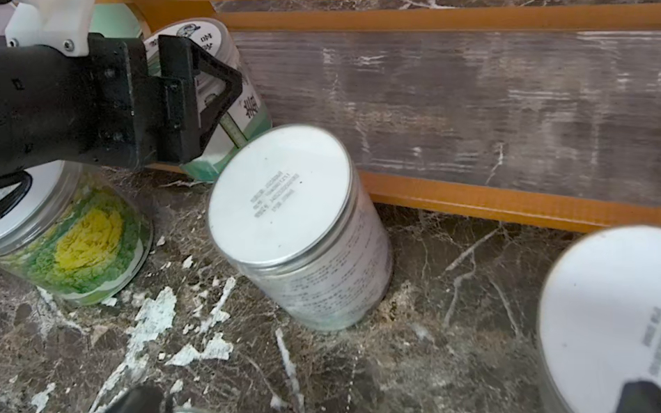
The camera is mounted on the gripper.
Input: How far back from the lens is the spot at pixel x=416, y=98? Answer in a sentence.
Output: The distance from the camera to the spot at pixel x=416, y=98 is 15.3 inches.
Input: For the spot at pixel x=590, y=186 and the spot at pixel x=142, y=268, which is farther from the camera? Answer in a sentence.
Output: Of the spot at pixel x=590, y=186 and the spot at pixel x=142, y=268, the one farther from the camera is the spot at pixel x=142, y=268.
Input: In this picture, how far from the camera is the spot at pixel x=475, y=189? Answer in a sentence.
Output: The picture puts the spot at pixel x=475, y=189 at a depth of 12.0 inches.
Input: need distance the spot at pixel x=559, y=102 to the spot at pixel x=590, y=186
Reply in plain English.
Output: Straight-line distance, the spot at pixel x=559, y=102 to the spot at pixel x=590, y=186: 2.9 inches.
